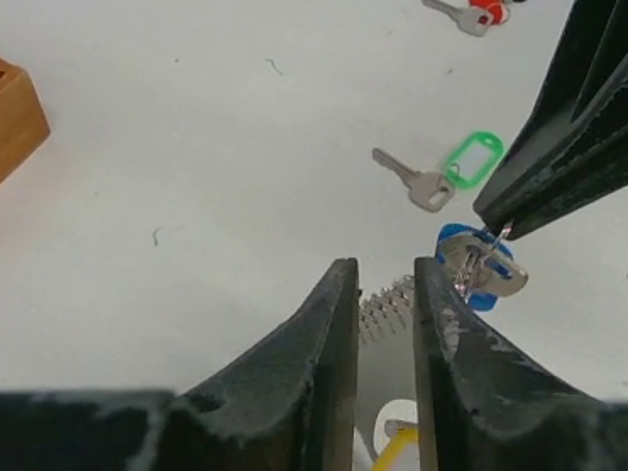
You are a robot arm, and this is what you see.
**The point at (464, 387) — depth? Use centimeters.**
7.7 centimeters.

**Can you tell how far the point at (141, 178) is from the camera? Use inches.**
14.1 inches.

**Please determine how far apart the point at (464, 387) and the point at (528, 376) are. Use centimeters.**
0.9 centimeters.

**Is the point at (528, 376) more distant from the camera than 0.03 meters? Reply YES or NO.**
YES.

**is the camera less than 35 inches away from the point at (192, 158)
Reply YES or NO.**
YES.

